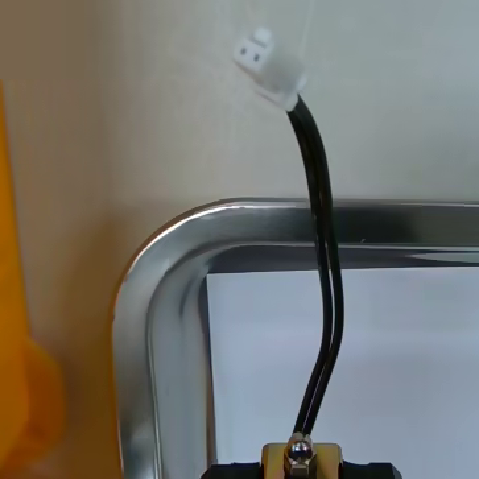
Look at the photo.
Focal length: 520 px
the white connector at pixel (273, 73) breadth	0.5 inches.
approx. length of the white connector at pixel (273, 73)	0.9 inches.
